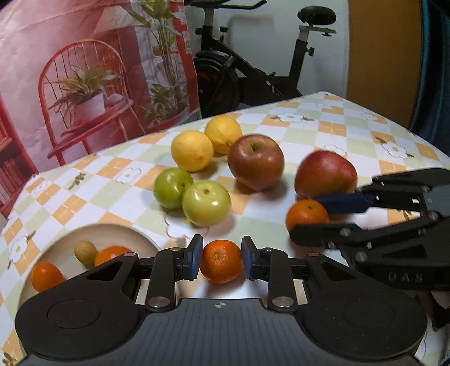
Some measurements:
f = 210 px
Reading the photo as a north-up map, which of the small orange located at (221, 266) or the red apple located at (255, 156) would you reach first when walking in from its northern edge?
The red apple
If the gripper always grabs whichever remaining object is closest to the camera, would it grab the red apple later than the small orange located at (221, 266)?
Yes
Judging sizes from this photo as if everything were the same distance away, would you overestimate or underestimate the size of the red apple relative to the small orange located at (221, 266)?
Underestimate
